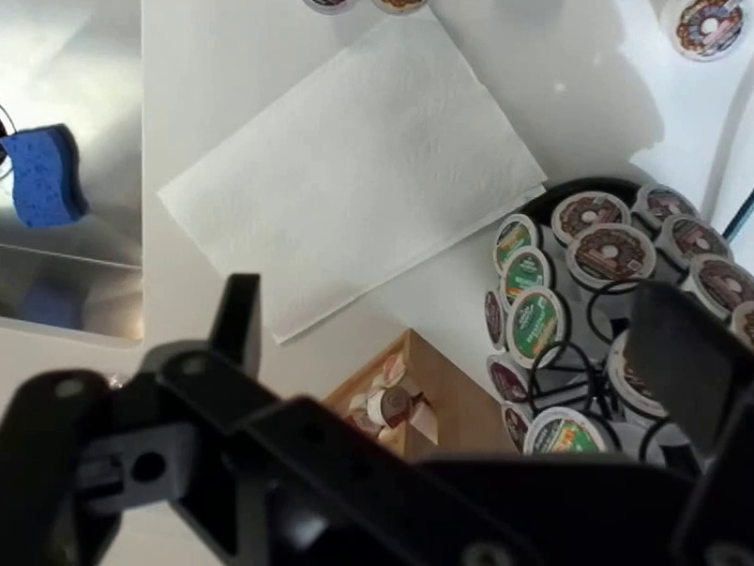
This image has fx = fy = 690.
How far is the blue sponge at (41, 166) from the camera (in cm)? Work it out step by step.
True size ≈ 11.7 cm
Opposite edges: (33, 129), (54, 226)
Apparent size = √((54 − 33)² + (226 − 129)²) = 99 px
Depth = focal length × true size / apparent size = 690 × 11.7 / 99 = 81.5 cm
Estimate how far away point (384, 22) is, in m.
0.523
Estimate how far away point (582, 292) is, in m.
0.406
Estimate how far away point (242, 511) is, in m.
0.097
